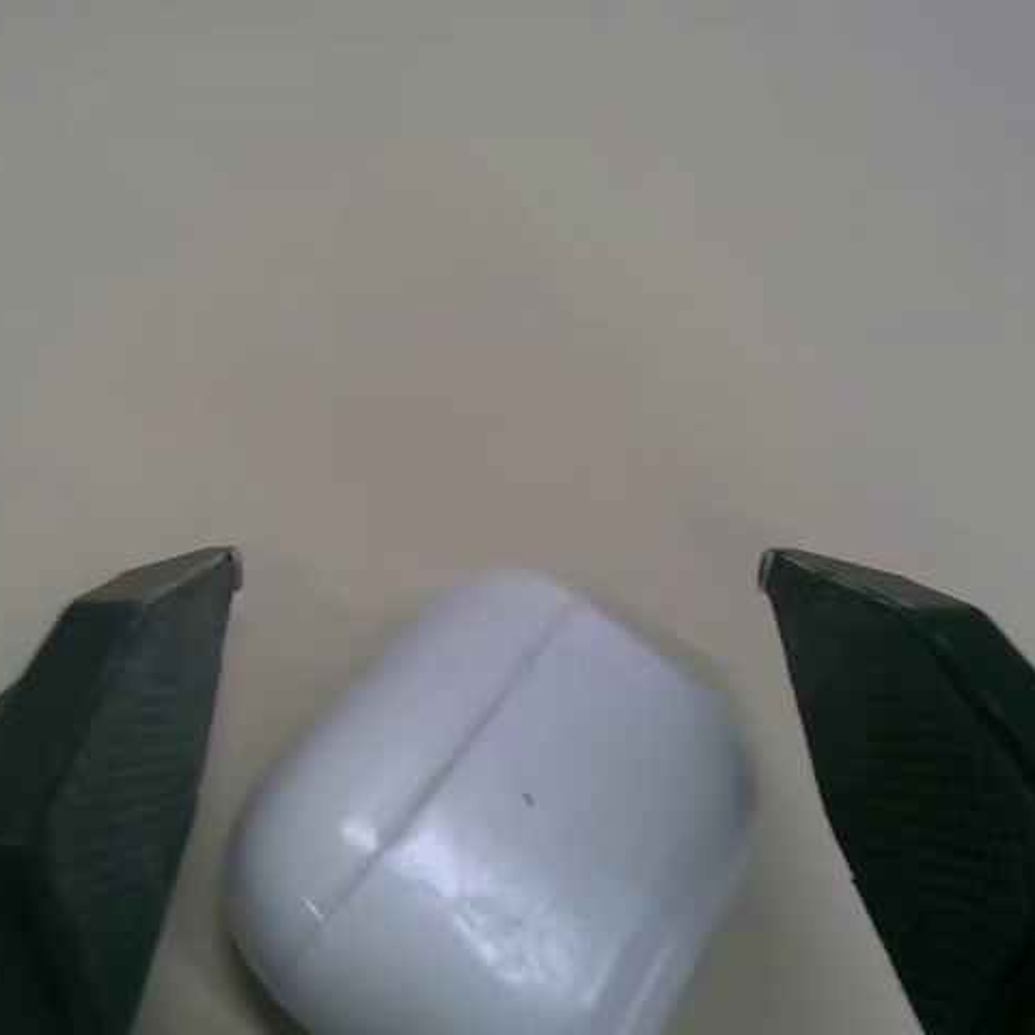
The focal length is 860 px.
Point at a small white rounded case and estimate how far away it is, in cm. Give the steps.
Pixel: (497, 831)
Endpoints: (306, 735), (699, 957)
Span in the image = √((699 - 306)² + (957 - 735)²) = 451 px
True span ≈ 4.3 cm
Distance = focal length × true span / span in the image = 860 × 4.3 / 451 = 8.2 cm
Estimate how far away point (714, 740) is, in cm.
9.1
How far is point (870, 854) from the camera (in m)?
0.074
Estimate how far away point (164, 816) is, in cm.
7.0
